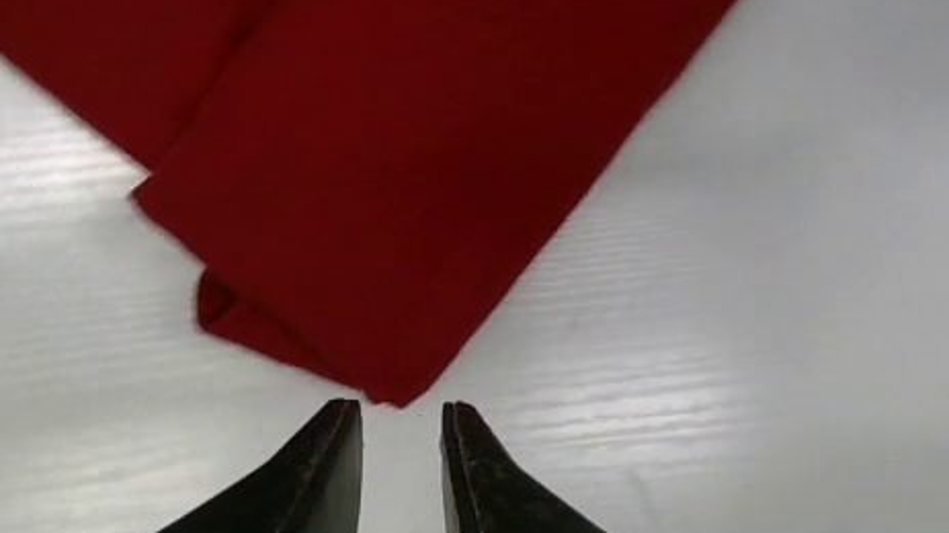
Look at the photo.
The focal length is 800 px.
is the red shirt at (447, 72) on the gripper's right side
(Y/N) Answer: Y
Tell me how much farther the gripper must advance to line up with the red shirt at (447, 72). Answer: 105 mm
